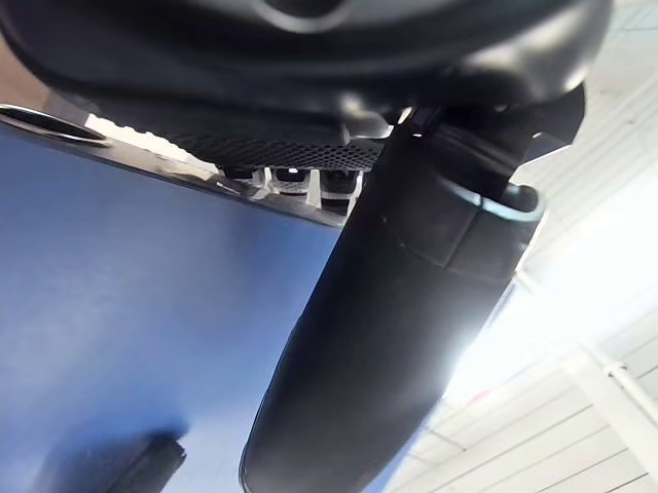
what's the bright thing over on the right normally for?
It looks like a light, which is normally used to light up the room.
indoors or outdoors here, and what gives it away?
It looks like indoors, since a white ceiling with lines and beams shows on the right.
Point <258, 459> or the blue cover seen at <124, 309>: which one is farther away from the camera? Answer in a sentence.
The blue cover seen at <124, 309> is further away.
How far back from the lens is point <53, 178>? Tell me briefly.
Close to 3 in.
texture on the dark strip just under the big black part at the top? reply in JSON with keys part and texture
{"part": "dark strip under the black part at the top", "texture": "perforated mesh with small holes"}
